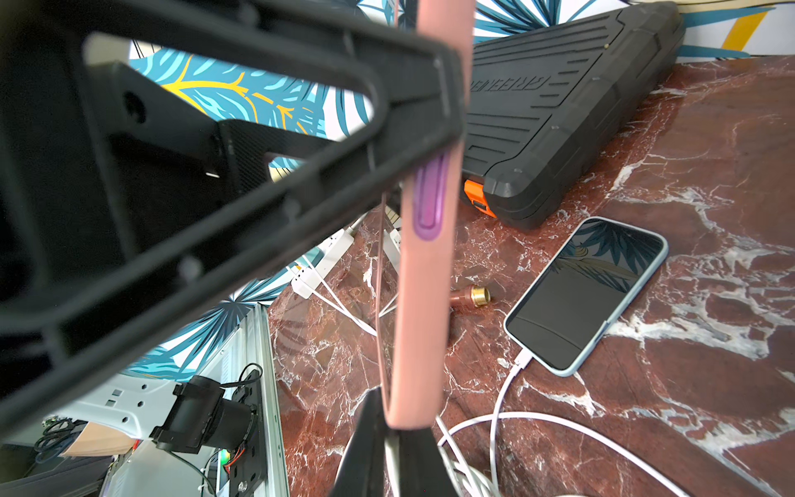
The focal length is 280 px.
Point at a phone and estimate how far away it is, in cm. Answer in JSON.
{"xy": [611, 254], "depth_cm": 27.1}
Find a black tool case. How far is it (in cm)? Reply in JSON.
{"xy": [561, 81], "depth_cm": 33.5}
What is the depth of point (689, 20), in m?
0.32
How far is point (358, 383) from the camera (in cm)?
39.0
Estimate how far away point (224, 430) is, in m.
0.43
